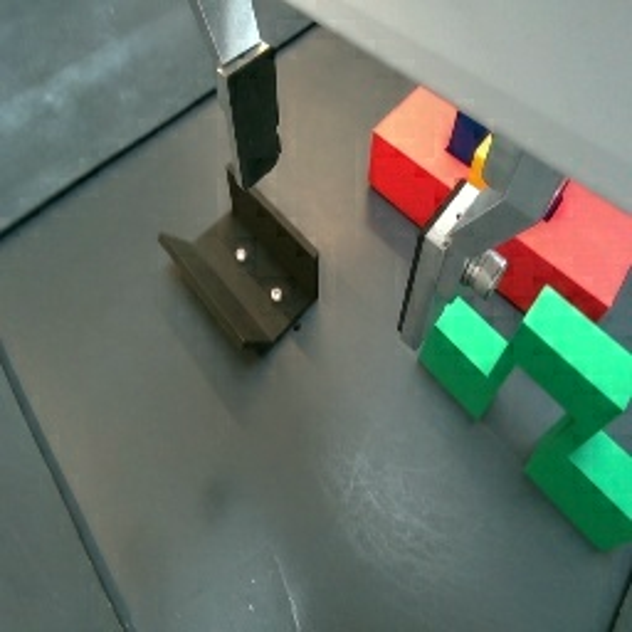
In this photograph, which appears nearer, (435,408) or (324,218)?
(435,408)

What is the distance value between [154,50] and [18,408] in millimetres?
334

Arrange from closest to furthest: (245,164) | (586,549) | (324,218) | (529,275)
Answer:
1. (245,164)
2. (586,549)
3. (529,275)
4. (324,218)

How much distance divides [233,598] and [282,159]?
0.334m

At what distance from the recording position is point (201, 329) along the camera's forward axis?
346mm

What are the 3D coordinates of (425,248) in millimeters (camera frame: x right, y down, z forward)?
(33, -14, 110)

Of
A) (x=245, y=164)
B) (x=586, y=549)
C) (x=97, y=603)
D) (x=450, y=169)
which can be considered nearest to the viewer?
(x=245, y=164)

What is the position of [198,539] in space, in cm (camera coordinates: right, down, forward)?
(-7.8, 12.0, 27.3)

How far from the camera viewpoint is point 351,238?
391 mm

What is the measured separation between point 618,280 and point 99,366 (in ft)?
1.402

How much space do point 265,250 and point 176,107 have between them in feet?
0.691

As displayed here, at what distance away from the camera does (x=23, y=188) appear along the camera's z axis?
0.405m

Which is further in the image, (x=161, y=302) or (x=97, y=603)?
(x=161, y=302)

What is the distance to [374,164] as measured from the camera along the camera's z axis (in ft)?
1.306

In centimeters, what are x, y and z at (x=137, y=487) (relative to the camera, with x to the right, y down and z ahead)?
(-12.9, 9.7, 28.8)

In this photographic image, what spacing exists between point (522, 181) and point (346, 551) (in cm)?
23.6

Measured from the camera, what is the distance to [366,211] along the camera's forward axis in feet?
1.333

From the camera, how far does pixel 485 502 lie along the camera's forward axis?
0.926 ft

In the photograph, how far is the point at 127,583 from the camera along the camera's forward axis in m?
0.261

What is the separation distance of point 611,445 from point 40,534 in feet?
1.261

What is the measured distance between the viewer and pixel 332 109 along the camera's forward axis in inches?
18.90

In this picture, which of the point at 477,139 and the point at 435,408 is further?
the point at 477,139

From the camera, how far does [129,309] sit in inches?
13.96
